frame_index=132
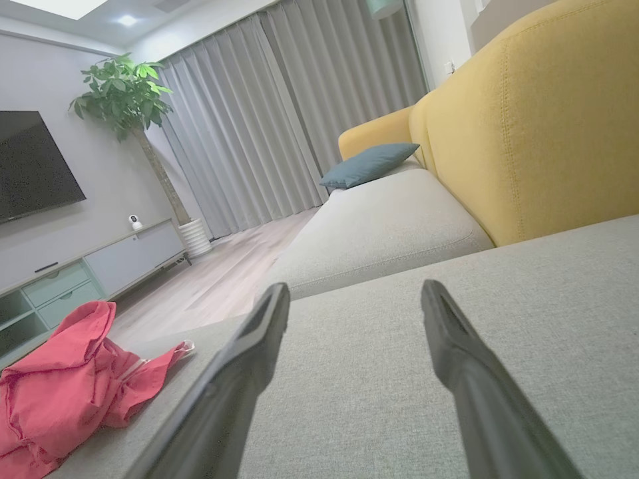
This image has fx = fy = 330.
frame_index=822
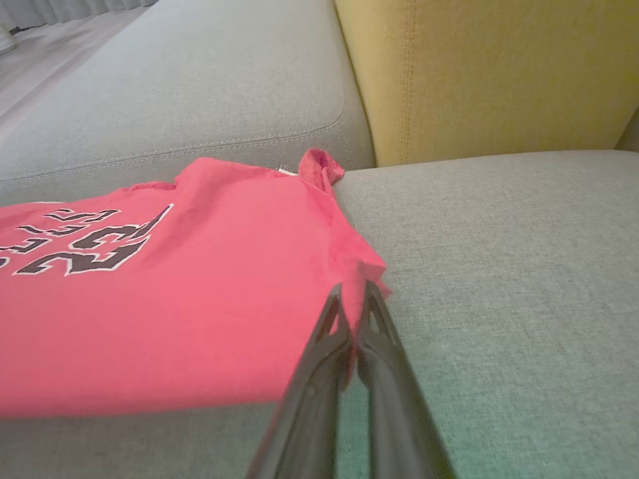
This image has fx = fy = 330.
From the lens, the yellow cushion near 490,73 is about 0.32 m away.
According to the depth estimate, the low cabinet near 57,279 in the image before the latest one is 2.19 m from the camera.
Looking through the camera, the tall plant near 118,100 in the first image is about 3.25 m away.
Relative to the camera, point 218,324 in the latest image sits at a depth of 0.17 m.
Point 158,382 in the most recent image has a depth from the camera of 0.16 m.
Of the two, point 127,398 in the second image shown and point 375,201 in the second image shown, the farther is point 375,201 in the second image shown.
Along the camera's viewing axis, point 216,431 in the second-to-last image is 0.06 m out.
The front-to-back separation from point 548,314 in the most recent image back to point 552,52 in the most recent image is 0.14 m.
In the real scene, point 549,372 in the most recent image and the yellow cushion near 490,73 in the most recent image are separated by 0.30 m, point to point.
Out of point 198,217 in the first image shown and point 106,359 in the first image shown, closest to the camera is point 106,359 in the first image shown.
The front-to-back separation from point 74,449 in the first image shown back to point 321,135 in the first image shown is 3.48 m.
